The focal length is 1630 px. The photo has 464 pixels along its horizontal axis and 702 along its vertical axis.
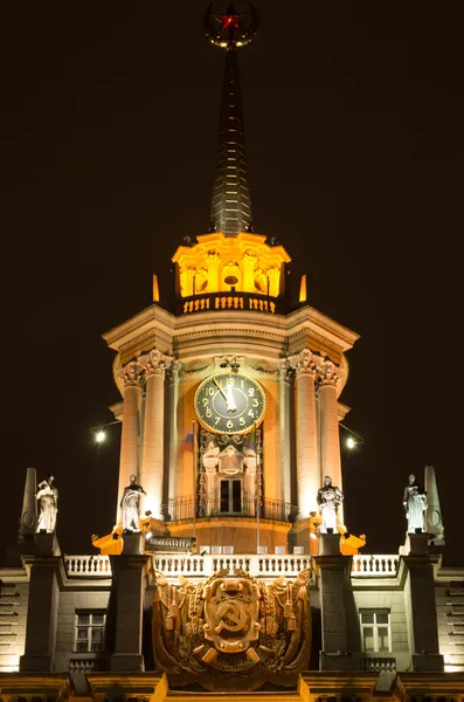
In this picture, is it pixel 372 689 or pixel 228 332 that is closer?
pixel 372 689

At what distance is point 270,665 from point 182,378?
735 inches

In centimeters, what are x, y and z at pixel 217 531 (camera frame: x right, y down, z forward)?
(-61, 782, 7062)

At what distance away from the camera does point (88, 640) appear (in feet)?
202

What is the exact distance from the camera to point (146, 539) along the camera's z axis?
222 ft

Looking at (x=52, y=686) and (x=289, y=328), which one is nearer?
(x=52, y=686)

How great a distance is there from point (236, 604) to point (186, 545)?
6077 mm

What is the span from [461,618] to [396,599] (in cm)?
256

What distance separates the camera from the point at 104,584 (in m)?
62.7

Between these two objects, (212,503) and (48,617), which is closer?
(48,617)

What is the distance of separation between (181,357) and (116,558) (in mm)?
16555

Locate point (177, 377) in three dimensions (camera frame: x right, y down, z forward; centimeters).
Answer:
(-255, 122, 7575)

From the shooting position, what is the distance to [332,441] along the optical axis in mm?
74500

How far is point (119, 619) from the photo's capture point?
199ft

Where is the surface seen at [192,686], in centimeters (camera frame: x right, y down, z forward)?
(-148, 1246, 6069)

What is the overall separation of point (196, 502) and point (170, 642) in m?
11.4

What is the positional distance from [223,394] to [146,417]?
12.0ft

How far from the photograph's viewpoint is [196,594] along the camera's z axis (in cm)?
6234

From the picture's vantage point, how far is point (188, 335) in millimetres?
76500

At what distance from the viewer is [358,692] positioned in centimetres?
5866

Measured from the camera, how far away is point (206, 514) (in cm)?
7138
